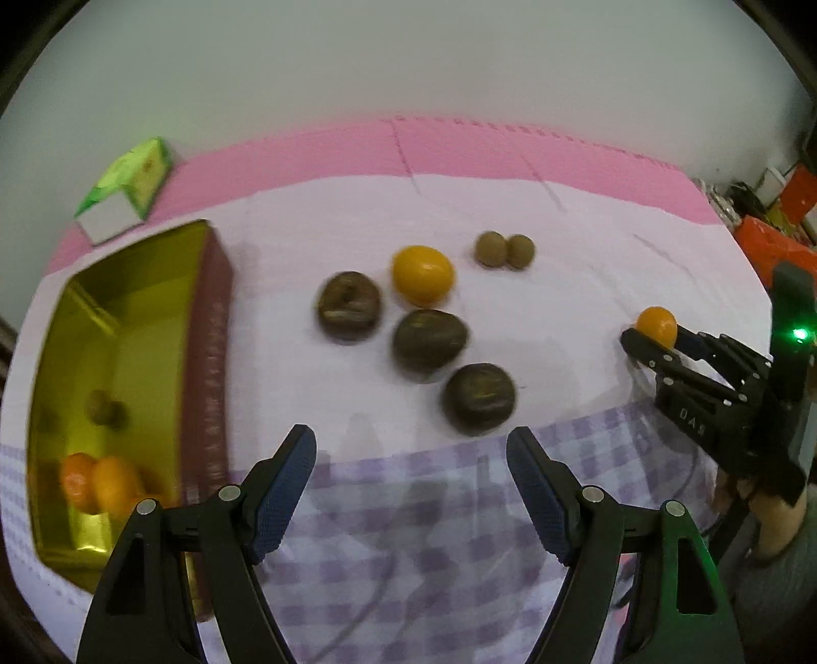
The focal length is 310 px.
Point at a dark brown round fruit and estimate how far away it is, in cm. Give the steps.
Pixel: (350, 296)
Edges: (339, 339), (359, 272)
Size in the image = sqrt((359 - 339)**2 + (339 - 272)**2) = 70 px
Actual size ~ 4.2 cm
Depth = focal length * actual size / size in the image = 310 * 4.2 / 70 = 18.6 cm
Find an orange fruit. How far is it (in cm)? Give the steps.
Pixel: (421, 270)
Edges: (399, 251), (444, 296)
Size in the image = sqrt((444 - 399)**2 + (296 - 251)**2) = 64 px
Actual size ~ 3.8 cm
Depth = focal length * actual size / size in the image = 310 * 3.8 / 64 = 18.4 cm
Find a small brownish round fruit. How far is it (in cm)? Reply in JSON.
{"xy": [520, 245], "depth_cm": 20.9}
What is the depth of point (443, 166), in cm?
28.4
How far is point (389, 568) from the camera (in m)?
0.128
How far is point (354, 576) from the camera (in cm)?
12.5
